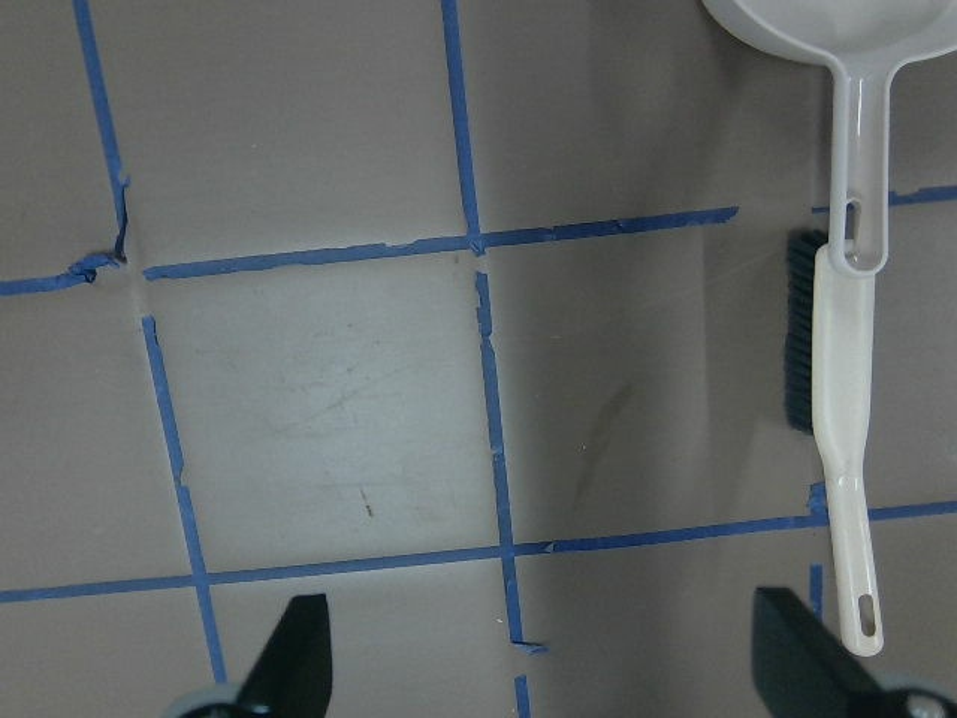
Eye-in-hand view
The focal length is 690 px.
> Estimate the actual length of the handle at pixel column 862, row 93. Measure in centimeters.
11.9
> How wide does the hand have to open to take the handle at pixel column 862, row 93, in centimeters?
3.2
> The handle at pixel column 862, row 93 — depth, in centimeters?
40.4
